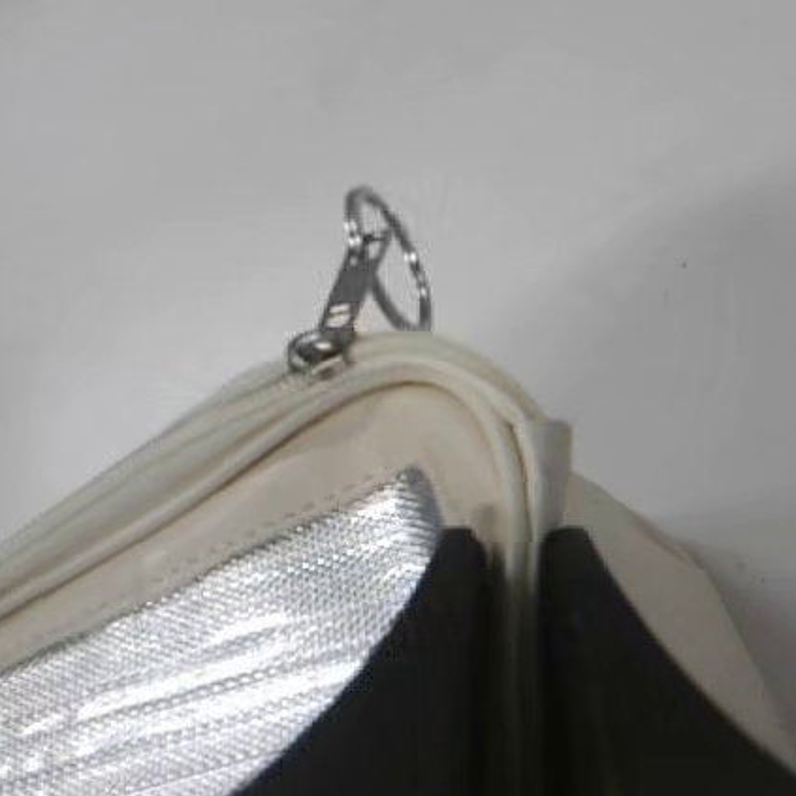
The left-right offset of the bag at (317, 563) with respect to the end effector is 26 mm left.
